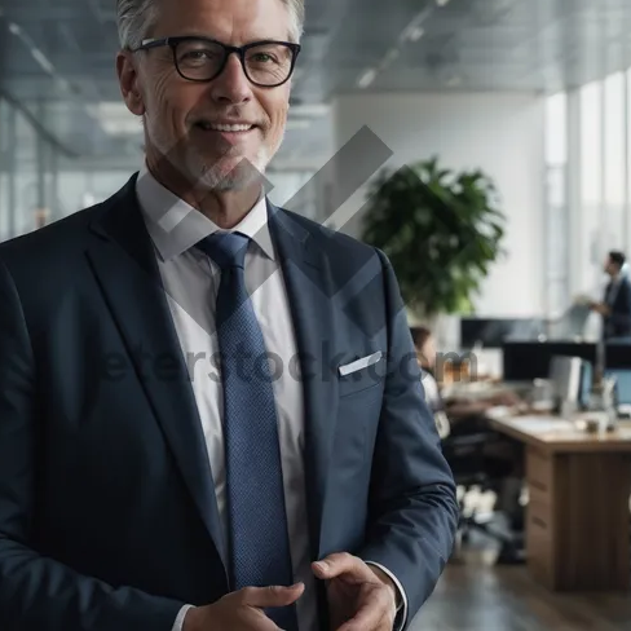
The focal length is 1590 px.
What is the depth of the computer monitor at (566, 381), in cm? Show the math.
Edges: (565, 355), (565, 401)
Real size ≈ 27.2 cm
Size in pixels = 401 - 355 = 46 px
Depth = focal length * real size / size in pixels = 1590 * 27.2 / 46 = 940.2 cm
